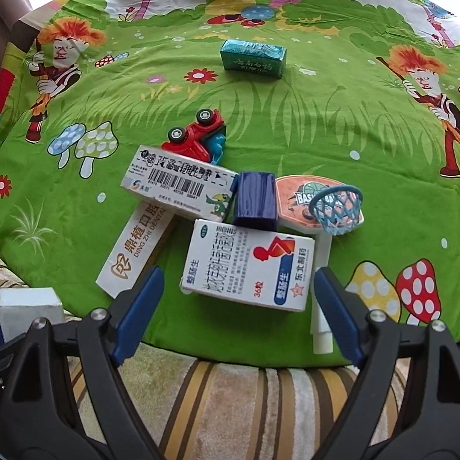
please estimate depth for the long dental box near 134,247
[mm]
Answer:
148 millimetres
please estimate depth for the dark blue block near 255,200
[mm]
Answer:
123 millimetres
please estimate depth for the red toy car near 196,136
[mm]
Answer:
164 millimetres
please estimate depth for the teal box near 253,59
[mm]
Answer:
214 millimetres
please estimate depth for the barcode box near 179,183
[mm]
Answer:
138 millimetres
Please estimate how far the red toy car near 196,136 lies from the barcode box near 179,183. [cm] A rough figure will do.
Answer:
5 centimetres
